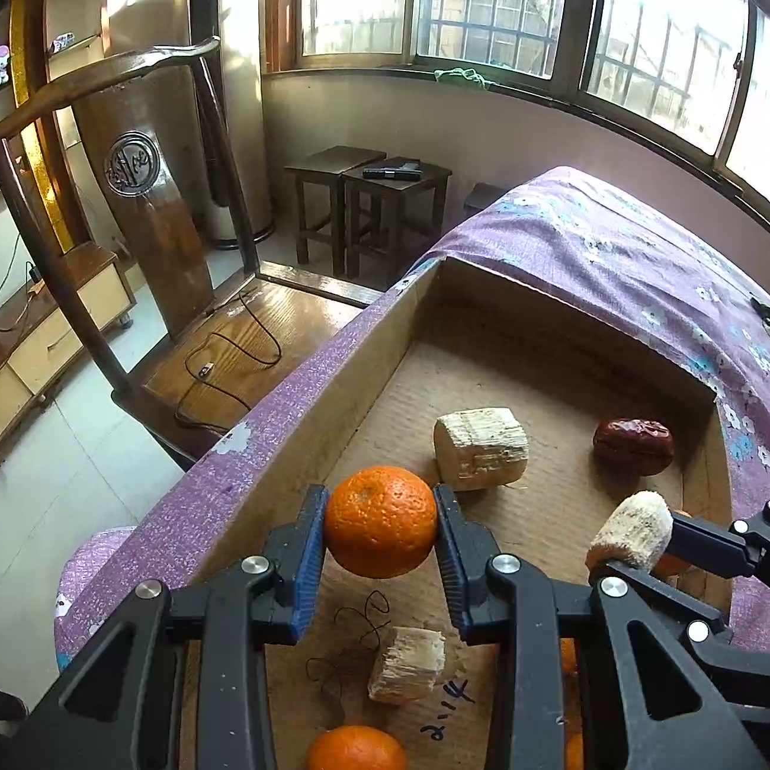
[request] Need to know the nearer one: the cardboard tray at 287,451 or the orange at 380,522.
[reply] the orange
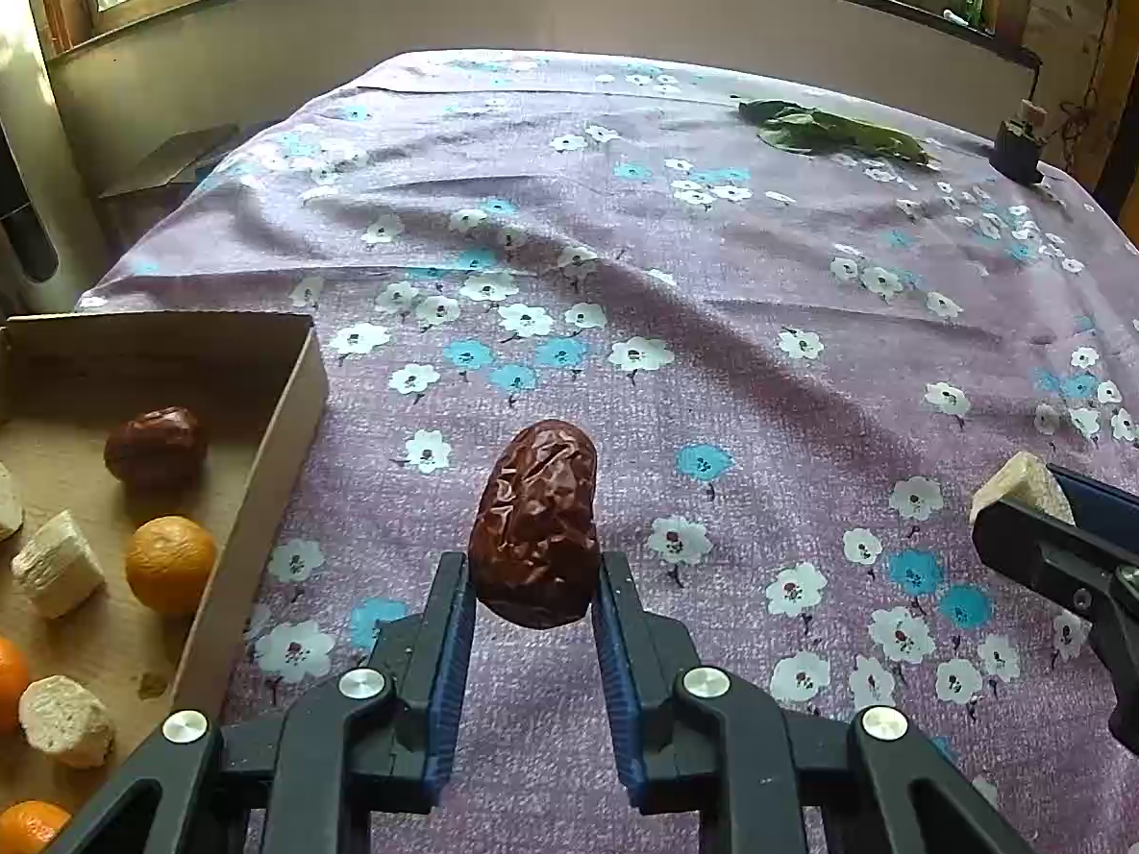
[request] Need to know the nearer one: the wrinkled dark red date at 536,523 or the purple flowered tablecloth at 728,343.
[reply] the wrinkled dark red date
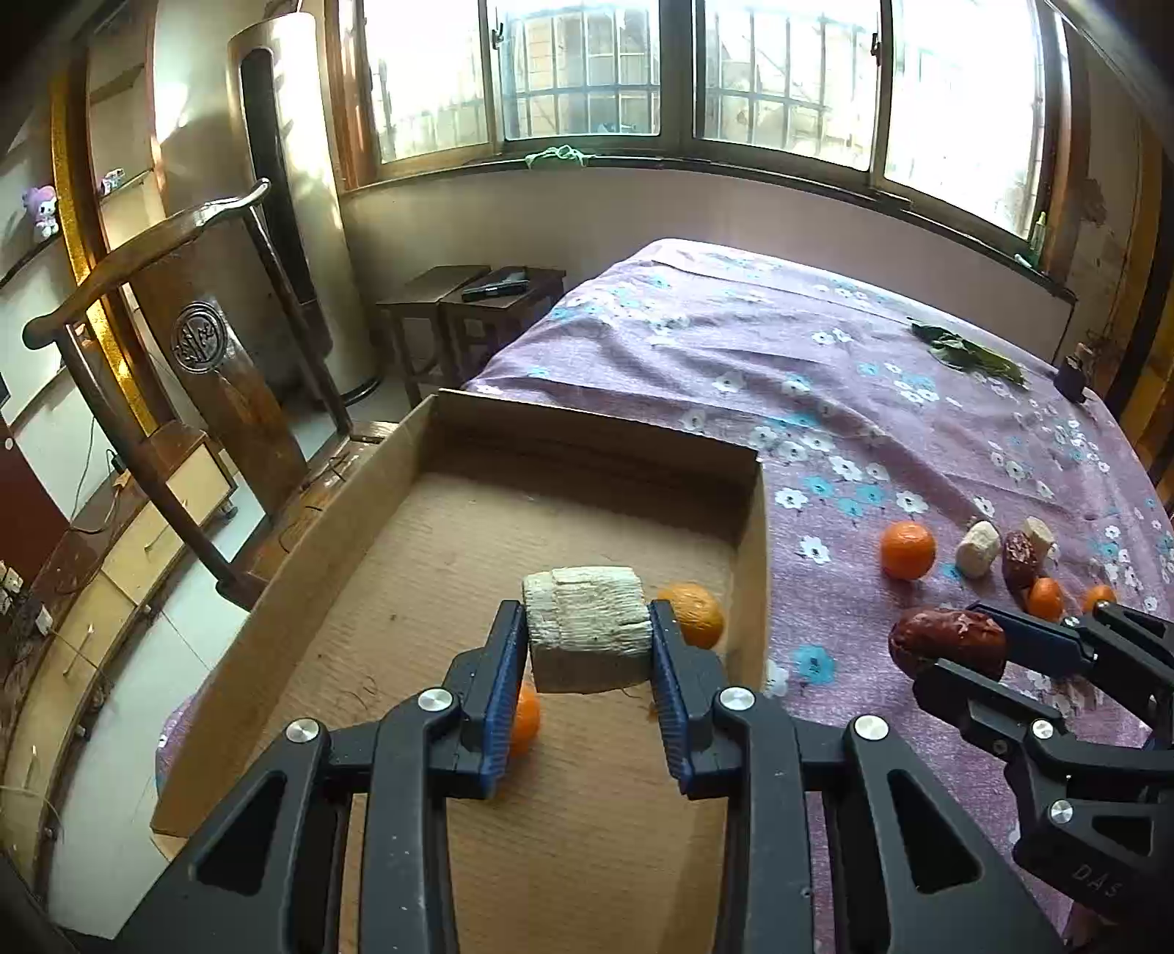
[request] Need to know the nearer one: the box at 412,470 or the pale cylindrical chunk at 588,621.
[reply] the pale cylindrical chunk
